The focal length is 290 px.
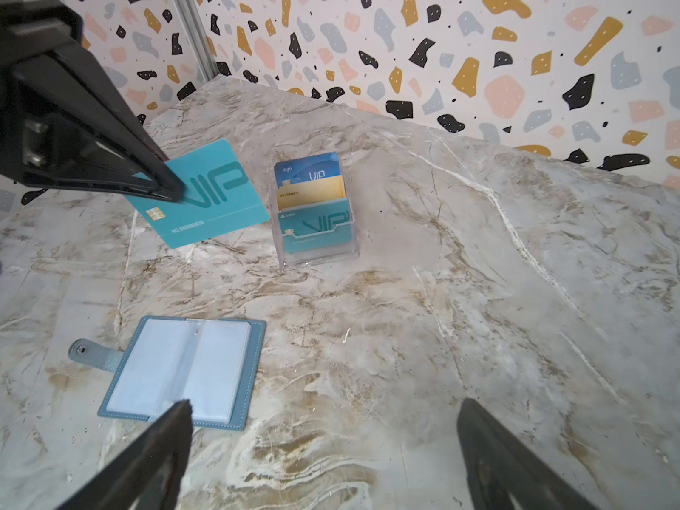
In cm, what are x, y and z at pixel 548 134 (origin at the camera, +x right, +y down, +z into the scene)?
(32.3, -17.6, 46.2)

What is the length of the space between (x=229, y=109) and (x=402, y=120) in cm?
37.1

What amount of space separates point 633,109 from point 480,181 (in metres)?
0.196

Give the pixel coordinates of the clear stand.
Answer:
(312, 207)

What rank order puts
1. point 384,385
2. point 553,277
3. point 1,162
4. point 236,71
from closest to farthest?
point 1,162
point 384,385
point 553,277
point 236,71

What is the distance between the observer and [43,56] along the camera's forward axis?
4.95 inches

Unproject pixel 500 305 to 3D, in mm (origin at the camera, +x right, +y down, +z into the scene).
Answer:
(177, 52, 326)

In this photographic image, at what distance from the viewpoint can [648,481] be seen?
238 millimetres

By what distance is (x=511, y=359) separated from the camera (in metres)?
0.294

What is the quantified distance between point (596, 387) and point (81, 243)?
663 millimetres

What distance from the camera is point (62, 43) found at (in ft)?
0.442

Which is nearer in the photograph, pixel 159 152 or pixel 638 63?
pixel 159 152

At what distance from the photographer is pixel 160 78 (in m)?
0.657

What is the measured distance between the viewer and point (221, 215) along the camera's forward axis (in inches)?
7.35

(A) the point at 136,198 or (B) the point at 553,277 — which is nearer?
(A) the point at 136,198

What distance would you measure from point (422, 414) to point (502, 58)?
465 mm

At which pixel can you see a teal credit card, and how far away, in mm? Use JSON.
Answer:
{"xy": [207, 194], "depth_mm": 176}

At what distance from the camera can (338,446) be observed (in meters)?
0.259

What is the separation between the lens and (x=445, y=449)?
25.5 cm
